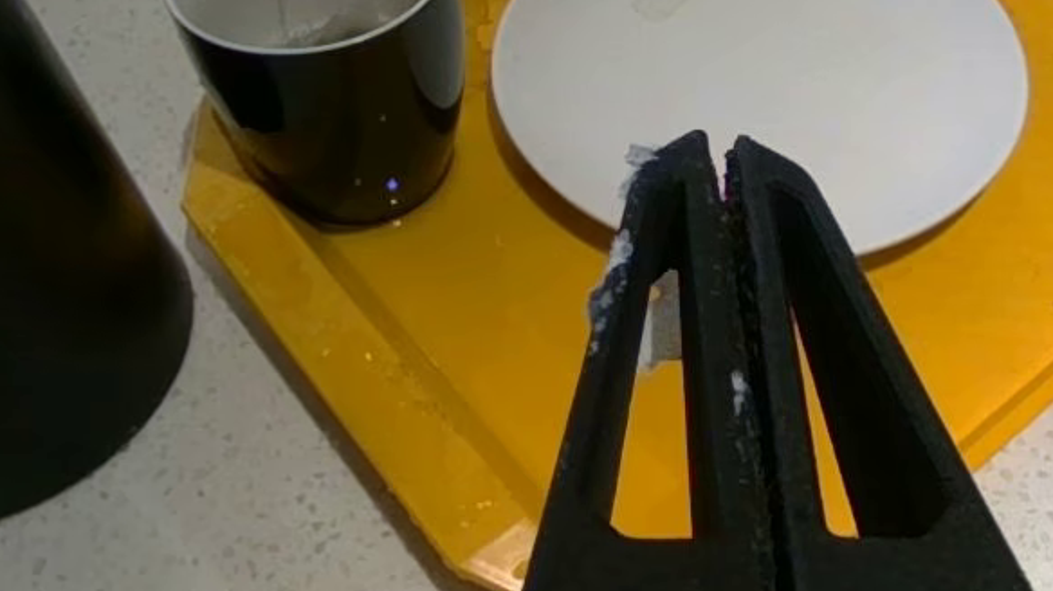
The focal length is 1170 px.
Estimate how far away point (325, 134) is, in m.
0.377
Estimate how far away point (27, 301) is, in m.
0.317
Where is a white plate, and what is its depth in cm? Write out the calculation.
Location: (732, 13)
Edge pixels: (496, 36), (1026, 97)
Apparent size = sqrt((1026 - 496)**2 + (97 - 36)**2) = 533 px
Actual size ~ 20.7 cm
Depth = focal length * actual size / apparent size = 1170 * 20.7 / 533 = 45.4 cm
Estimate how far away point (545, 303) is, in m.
0.404
